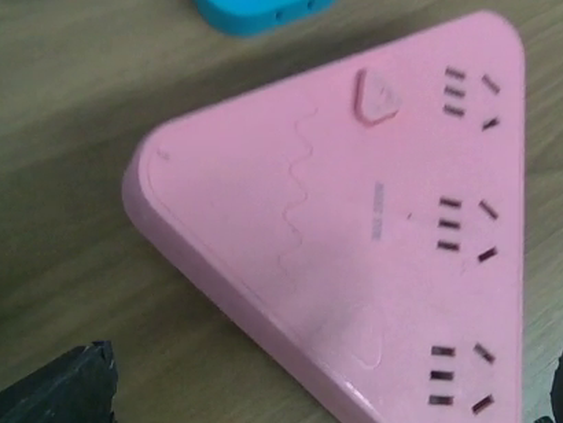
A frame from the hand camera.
The socket @ 343,261 sits 13.9cm from the camera.
The socket @ 343,261 and the spot at pixel 131,62 sit about 10.2cm from each other.
Taking depth into account, the spot at pixel 116,396 and the spot at pixel 169,180 are 7.5cm apart.
From the lens, the spot at pixel 169,180 is about 12.8cm away.
Looking through the camera, the spot at pixel 116,396 is about 16.4cm away.
The spot at pixel 131,62 has a depth from the camera of 18.3cm.
Relative to the camera, the spot at pixel 273,190 sits at a depth of 13.6cm.
The distance between the lens and the spot at pixel 486,135 is 16.2cm.
